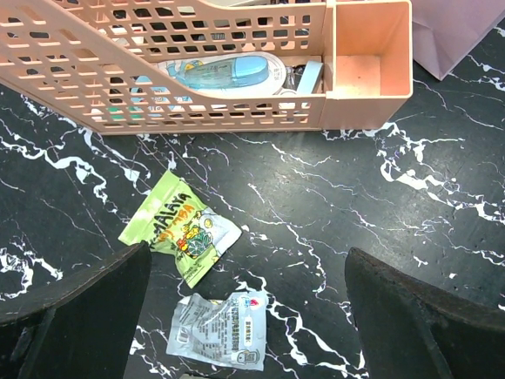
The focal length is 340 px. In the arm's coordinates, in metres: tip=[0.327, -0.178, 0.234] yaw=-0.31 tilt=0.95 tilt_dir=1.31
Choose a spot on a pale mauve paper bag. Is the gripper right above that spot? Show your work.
Pale mauve paper bag: pixel (448, 26)
Spot straight below the gripper: (265, 245)
Gap right in the image ≈ 0.165 m
Gap up in the image ≈ 0.194 m
Image right, in the arm's axes = (cos(yaw), sin(yaw)) = (cos(-0.31), sin(-0.31)) = (0.952, -0.305)
Image up, in the arm's axes = (-sin(yaw), cos(yaw)) = (0.305, 0.952)
Move = gap right × image right + gap up × image up = 0.165 × (0.952, -0.305) + 0.194 × (0.305, 0.952) = (0.216, 0.134) m
Target = tip + move = (0.327, -0.178) + (0.216, 0.134) = (0.543, -0.044) m
Length of the move = √(0.216² + 0.134²) = 0.254 m
Lined up (within 0.02 m)? 0.254 ≥ 0.02, so no
